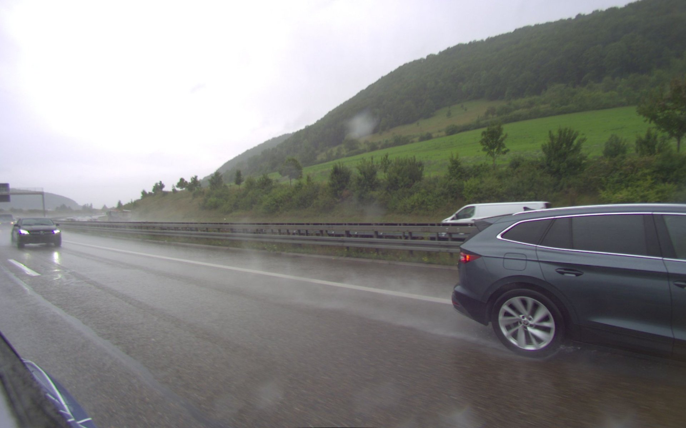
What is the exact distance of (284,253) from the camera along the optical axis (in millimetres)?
14875

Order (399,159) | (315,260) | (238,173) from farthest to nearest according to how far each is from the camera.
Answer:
(238,173)
(399,159)
(315,260)

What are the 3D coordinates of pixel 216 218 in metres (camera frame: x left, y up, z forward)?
(22.67, -1.04, 66.51)

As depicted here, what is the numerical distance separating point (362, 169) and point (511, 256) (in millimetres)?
40556

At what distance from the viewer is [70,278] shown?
9.15 m

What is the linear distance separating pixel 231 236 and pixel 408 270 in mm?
10039

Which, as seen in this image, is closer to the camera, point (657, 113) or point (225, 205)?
point (657, 113)

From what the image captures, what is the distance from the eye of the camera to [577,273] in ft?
11.4

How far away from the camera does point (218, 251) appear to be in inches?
731

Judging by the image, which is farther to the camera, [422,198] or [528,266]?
[422,198]

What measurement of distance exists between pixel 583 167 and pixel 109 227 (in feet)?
147

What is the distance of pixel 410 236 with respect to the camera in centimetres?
1298

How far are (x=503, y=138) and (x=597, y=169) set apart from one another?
1074cm

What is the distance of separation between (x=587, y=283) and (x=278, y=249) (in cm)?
1295

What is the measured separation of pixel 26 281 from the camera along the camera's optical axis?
8.81 meters

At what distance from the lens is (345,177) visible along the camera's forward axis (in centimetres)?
4839

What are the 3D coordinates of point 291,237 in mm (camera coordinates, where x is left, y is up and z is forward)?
(1899, -1004, 14674)

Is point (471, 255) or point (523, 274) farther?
point (471, 255)

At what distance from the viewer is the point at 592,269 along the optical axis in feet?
11.0

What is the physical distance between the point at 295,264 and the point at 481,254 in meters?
11.2

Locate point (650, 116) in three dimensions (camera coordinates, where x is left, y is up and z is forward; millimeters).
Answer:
(-25483, 7629, 29072)

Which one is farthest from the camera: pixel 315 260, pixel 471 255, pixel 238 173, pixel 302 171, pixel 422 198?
pixel 238 173

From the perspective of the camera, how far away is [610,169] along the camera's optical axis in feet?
92.0
